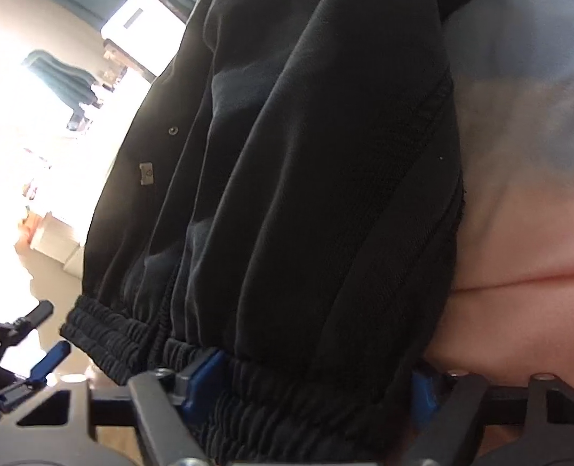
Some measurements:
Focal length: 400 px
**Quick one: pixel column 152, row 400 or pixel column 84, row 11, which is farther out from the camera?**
pixel column 84, row 11

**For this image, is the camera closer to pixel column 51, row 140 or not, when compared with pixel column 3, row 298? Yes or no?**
No.

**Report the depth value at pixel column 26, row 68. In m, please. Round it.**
1.6

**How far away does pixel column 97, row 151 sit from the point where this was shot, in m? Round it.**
1.3

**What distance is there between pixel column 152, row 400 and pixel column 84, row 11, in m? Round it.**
2.3

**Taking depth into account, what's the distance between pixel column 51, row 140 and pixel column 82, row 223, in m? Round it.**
0.8

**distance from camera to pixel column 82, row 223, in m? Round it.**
1.2

